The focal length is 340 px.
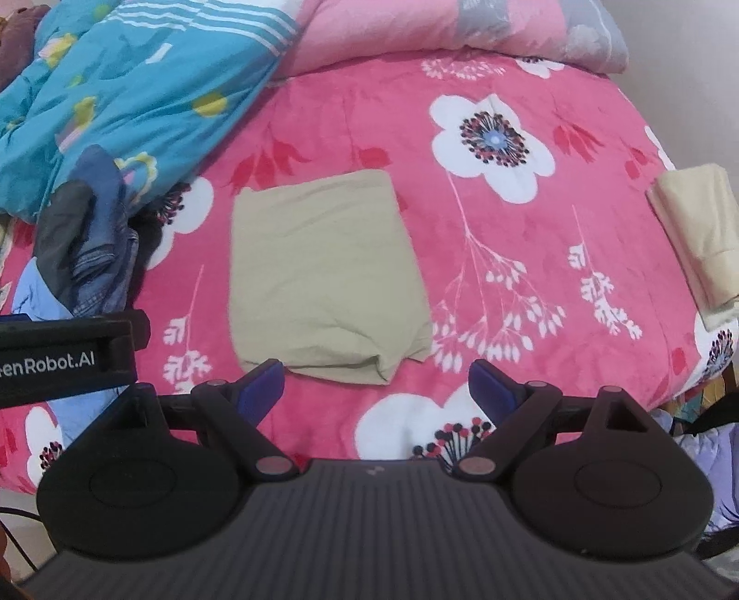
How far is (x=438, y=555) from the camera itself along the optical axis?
0.037 m

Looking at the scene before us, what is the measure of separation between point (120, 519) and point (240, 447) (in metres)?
0.031

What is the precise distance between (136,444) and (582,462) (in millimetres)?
89

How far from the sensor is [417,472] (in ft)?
0.185

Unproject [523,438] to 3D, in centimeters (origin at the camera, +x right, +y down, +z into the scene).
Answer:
(3.2, 3.2, 6.6)

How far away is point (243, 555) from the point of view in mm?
35

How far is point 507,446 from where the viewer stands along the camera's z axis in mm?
63

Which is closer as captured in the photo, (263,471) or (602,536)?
(602,536)

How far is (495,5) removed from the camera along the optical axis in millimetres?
484

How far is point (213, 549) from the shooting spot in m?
0.035

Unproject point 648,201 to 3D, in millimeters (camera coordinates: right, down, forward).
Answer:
(528, -175, 500)

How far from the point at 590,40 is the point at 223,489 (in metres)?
0.933

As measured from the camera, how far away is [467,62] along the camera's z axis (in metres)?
0.553

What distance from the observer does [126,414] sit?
0.229 ft

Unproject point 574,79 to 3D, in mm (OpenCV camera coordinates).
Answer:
(463, -496, 595)

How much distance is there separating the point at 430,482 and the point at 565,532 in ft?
0.084

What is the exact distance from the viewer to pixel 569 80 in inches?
23.30
